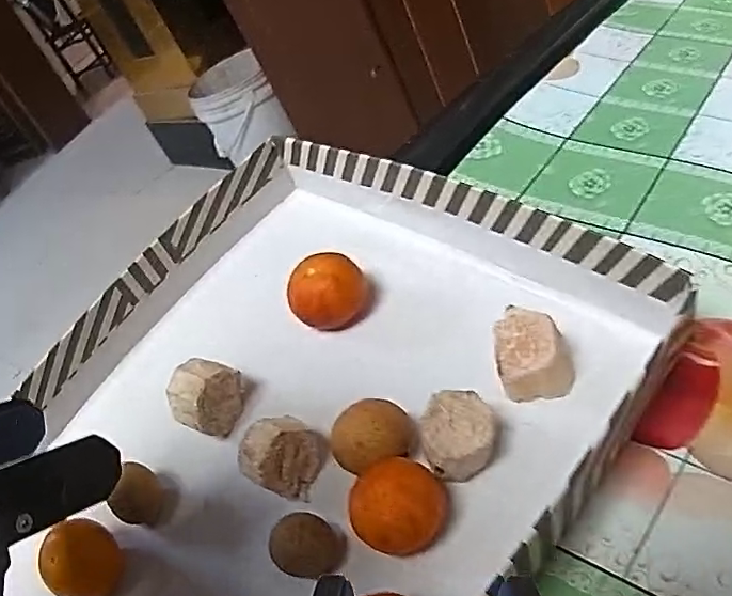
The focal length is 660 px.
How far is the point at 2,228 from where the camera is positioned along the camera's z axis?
2.912 metres

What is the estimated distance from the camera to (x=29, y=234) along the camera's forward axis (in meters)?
2.659

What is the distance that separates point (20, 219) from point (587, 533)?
319.9cm

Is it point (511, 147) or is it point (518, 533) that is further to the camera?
point (511, 147)

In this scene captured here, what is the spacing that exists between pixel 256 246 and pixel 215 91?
1.679m

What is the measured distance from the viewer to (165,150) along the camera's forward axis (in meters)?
2.327

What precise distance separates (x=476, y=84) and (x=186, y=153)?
2.032 metres

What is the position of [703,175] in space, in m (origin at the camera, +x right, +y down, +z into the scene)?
(0.160, -0.066, 0.286)

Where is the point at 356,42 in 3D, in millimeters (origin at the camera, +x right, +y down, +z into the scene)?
(-27, -578, 1403)

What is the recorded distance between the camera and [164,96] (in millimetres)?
2061

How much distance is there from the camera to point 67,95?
334.7cm

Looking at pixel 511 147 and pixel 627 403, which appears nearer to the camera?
pixel 627 403

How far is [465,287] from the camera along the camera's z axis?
0.904ft

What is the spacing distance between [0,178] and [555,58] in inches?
144.54

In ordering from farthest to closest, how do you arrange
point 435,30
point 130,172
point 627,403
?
point 130,172 > point 435,30 > point 627,403

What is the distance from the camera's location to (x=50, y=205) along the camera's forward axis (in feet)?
9.026

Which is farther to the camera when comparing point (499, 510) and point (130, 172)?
point (130, 172)

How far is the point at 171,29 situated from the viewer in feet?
5.982

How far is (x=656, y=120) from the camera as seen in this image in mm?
330

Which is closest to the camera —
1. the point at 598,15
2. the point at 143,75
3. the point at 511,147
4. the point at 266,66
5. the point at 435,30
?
the point at 511,147

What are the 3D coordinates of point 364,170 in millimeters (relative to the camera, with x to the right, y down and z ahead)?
(-1, -60, 303)

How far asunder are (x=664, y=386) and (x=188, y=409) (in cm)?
18.1

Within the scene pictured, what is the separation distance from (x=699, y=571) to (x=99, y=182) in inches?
112.12
